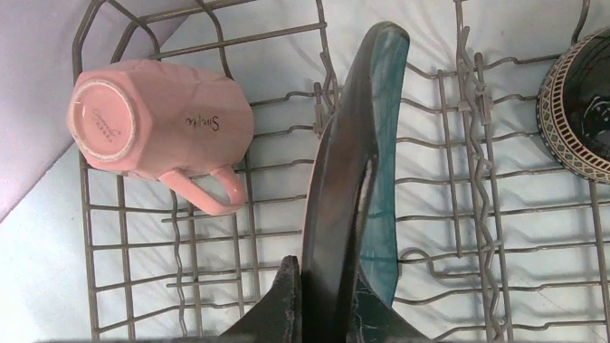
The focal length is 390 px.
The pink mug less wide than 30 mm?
No
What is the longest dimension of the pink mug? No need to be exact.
121 mm
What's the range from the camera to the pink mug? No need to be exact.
230 mm
